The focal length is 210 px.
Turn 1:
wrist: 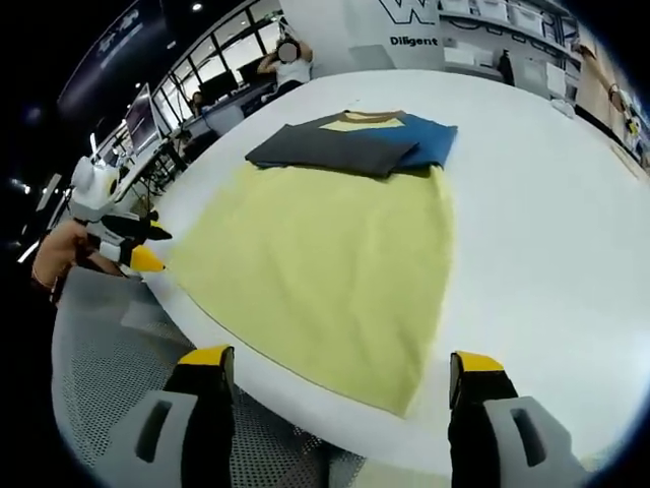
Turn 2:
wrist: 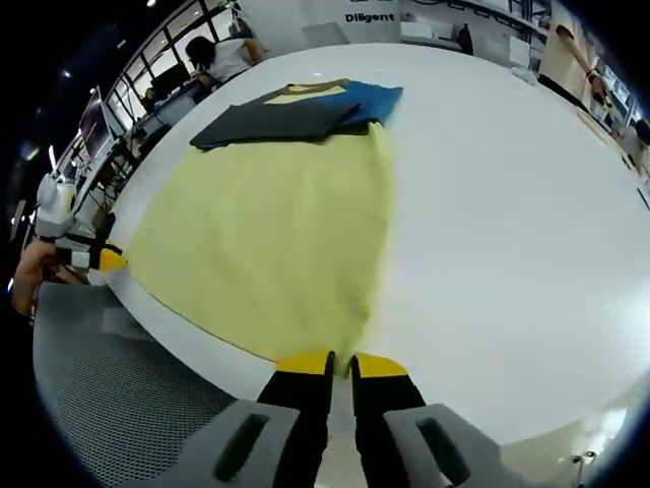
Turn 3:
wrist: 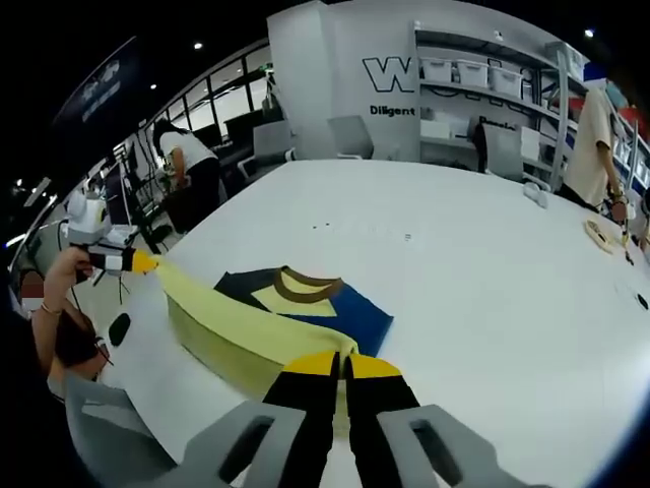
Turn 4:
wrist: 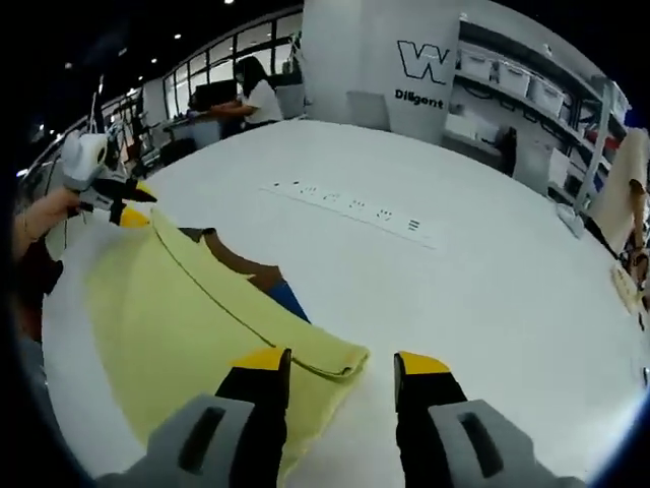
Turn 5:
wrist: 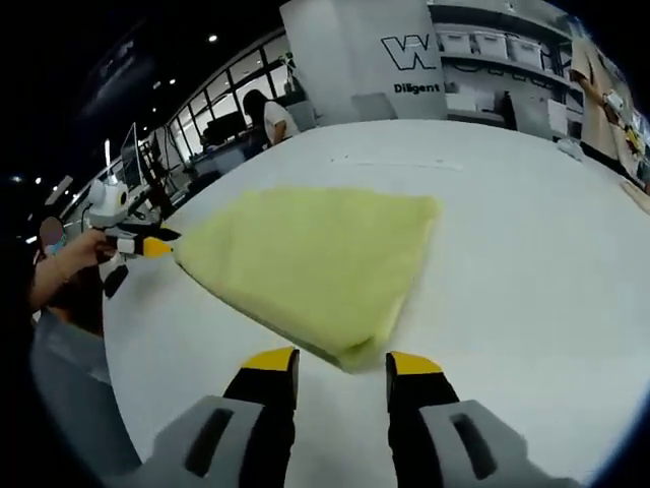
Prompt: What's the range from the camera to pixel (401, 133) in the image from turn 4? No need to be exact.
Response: 79 inches

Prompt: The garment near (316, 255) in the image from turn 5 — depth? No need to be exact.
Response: 8 inches

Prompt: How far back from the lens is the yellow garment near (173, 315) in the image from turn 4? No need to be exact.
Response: 6 inches

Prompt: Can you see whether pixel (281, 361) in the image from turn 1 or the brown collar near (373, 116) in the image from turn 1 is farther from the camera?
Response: the brown collar near (373, 116) in the image from turn 1

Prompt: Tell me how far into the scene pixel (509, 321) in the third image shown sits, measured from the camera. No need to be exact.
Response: 10 inches

